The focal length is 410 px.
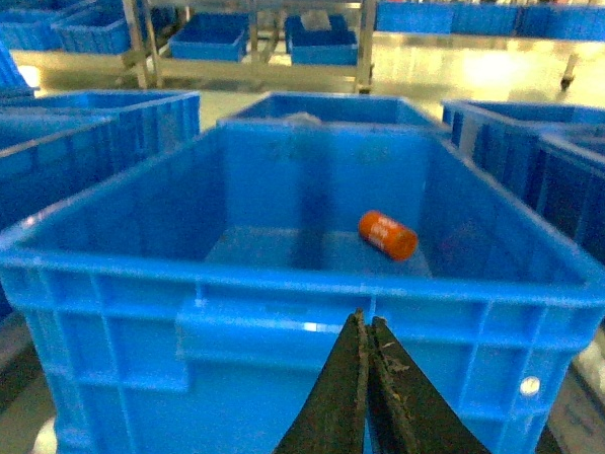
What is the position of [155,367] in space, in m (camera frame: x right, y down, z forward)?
(-0.081, 0.078, 0.225)

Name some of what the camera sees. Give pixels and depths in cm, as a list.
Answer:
- orange cap (387, 235): 54.2 cm

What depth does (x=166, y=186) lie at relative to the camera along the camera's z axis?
0.405 m

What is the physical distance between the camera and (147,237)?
36.9cm

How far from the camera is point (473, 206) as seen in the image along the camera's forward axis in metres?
0.378

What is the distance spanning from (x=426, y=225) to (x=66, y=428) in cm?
45.5

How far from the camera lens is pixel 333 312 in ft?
0.635

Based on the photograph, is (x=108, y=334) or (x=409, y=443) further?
(x=108, y=334)

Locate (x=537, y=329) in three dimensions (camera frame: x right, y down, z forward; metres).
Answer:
(0.111, 0.049, 0.188)

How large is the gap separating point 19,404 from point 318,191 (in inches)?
16.52

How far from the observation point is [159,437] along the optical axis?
0.824 feet

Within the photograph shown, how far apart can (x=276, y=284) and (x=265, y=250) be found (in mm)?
388

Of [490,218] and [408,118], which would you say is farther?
[408,118]

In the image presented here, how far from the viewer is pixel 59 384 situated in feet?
0.804

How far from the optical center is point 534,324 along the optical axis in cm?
18.9

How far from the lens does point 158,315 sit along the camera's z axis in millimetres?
204

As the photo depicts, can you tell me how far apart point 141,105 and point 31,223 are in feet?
1.834

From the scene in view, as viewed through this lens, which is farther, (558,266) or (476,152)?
(476,152)
